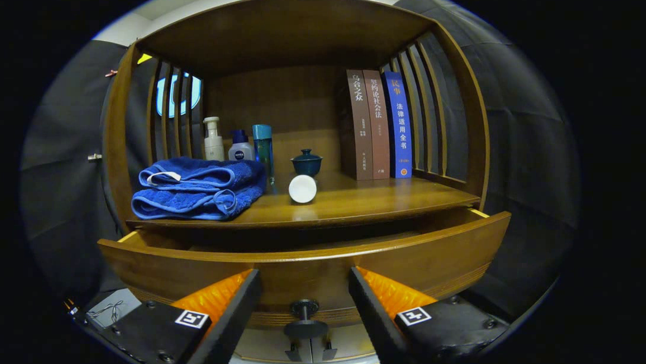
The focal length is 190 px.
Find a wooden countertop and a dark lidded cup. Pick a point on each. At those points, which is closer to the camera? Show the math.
Wooden countertop: at (381, 201), depth ~ 23.2 cm
Dark lidded cup: at (306, 163), depth ~ 40.0 cm
Compare the depths: 23.2 < 40.0
Closer: wooden countertop
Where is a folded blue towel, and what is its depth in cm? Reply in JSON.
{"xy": [197, 188], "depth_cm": 20.4}
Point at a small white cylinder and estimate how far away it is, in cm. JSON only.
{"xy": [303, 188], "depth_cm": 24.2}
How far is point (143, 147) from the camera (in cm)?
74.2
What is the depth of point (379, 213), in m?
0.20
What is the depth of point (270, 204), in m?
0.25
